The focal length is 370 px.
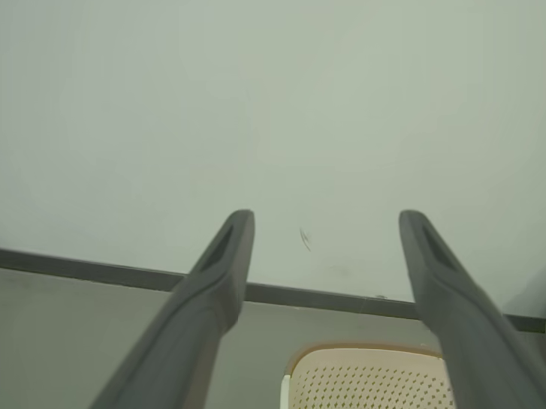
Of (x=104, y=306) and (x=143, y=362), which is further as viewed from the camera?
(x=104, y=306)

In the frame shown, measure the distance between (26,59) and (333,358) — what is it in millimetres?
592

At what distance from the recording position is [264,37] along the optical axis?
19.09 inches

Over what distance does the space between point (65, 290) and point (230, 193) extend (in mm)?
353

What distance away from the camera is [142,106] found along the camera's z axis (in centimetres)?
55.9

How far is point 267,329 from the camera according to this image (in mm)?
717

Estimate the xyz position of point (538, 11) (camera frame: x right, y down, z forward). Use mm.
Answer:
(358, -262, 425)

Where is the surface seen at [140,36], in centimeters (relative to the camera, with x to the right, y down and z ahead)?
(-17.7, -22.4, 50.0)

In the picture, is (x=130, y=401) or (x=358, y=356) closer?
(x=130, y=401)

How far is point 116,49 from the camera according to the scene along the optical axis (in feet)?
1.68

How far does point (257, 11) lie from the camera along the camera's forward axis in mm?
468

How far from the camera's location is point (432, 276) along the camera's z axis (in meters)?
0.08

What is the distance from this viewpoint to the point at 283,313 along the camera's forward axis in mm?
754

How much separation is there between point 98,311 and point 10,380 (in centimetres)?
15.2

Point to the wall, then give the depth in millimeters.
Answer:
(335, 60), 494 millimeters

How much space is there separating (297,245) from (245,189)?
15.0cm

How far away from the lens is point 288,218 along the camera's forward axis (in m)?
0.66

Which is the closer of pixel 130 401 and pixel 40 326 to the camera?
pixel 130 401
